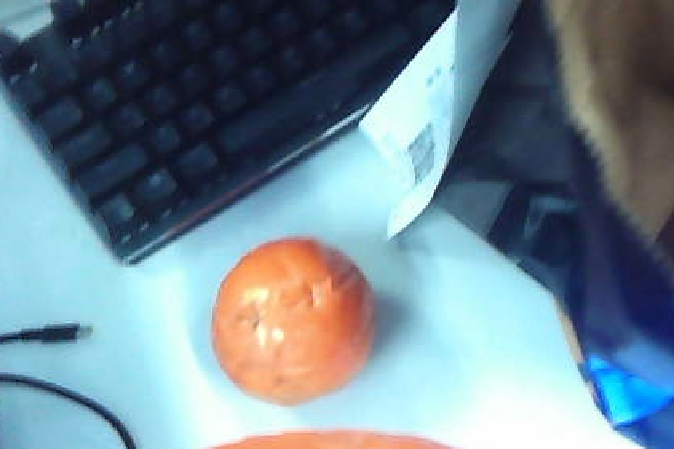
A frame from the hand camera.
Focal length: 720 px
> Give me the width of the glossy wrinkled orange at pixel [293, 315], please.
2.8 inches.
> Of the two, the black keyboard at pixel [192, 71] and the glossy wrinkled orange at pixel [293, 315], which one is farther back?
The black keyboard.
